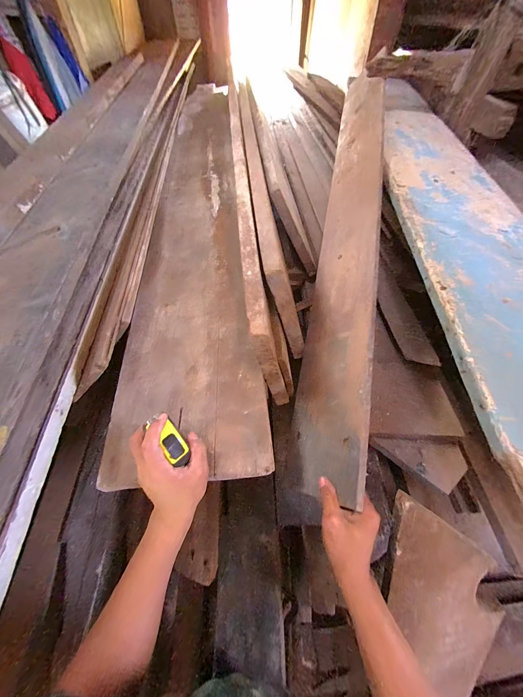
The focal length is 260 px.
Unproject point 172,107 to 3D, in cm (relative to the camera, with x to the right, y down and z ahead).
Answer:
(-45.6, -124.3, 134.5)

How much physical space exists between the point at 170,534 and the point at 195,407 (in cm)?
18.7

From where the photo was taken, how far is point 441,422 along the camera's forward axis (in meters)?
0.623

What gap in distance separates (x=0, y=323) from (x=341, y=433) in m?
0.689

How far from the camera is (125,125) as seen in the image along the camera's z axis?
1.013 meters

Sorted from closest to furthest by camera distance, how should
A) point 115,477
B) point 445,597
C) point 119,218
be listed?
point 115,477 → point 445,597 → point 119,218

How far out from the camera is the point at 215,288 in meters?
0.629

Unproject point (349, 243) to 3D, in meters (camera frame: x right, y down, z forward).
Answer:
(0.222, -0.265, 0.662)

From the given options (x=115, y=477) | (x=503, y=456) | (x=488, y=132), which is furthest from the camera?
(x=488, y=132)

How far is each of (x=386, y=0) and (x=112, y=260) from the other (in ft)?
5.057

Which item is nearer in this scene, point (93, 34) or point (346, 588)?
point (346, 588)

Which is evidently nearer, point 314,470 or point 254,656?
point 314,470

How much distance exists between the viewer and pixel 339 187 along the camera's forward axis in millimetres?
827

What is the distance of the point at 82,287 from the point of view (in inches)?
24.09

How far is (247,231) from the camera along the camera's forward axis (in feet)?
1.725

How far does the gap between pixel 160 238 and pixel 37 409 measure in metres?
0.530

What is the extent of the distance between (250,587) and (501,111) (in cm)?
160.9

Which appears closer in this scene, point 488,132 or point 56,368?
point 56,368

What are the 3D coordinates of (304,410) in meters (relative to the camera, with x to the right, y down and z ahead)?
(0.091, 0.132, 0.555)

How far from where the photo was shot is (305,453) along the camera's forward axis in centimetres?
50.1

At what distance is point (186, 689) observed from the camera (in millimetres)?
511

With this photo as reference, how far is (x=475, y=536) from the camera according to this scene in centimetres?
52.5

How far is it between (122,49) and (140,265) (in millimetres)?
2059
